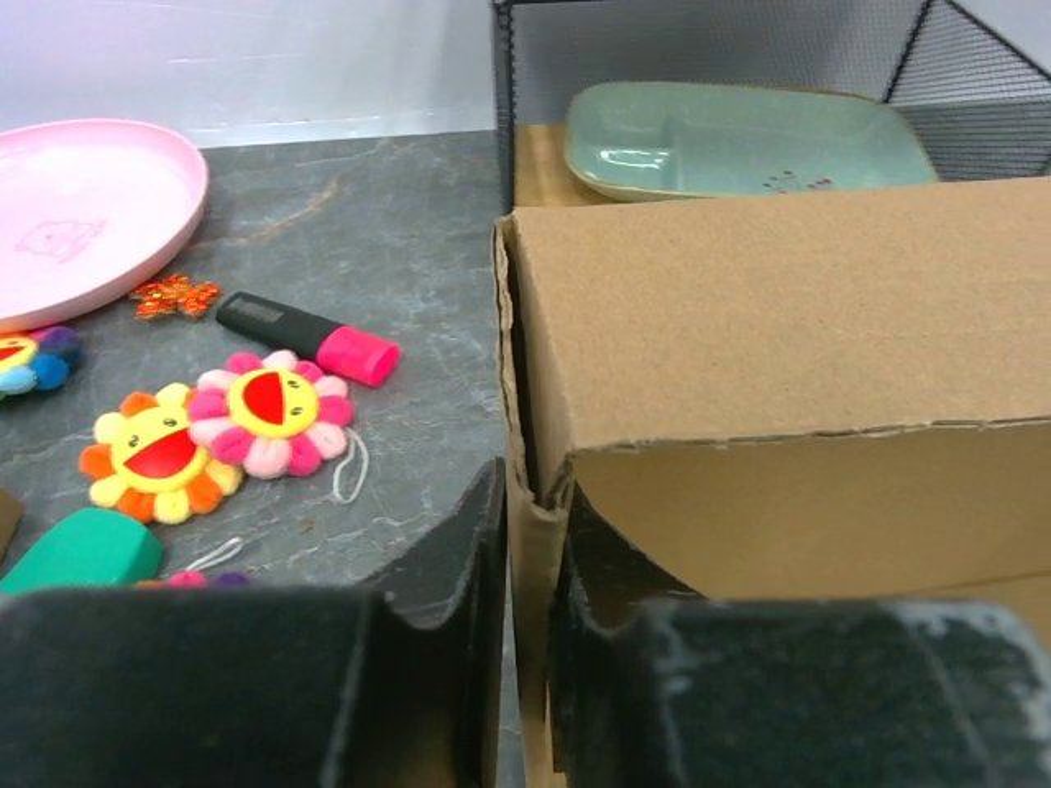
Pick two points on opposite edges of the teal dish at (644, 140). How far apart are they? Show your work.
Physical span ~ 21.9 cm
Edge pixels: (567, 142), (918, 142)
Span in the image = 918 - 567 = 351 px
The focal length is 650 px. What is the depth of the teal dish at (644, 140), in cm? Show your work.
Depth = focal length * physical span / span in the image = 650 * 21.9 / 351 = 40.6 cm
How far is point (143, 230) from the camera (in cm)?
39.1
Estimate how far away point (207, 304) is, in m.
0.356
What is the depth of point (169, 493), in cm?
27.2
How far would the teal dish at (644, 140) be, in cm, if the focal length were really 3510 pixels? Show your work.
Depth = focal length * physical span / span in the image = 3510 * 21.9 / 351 = 219.0 cm
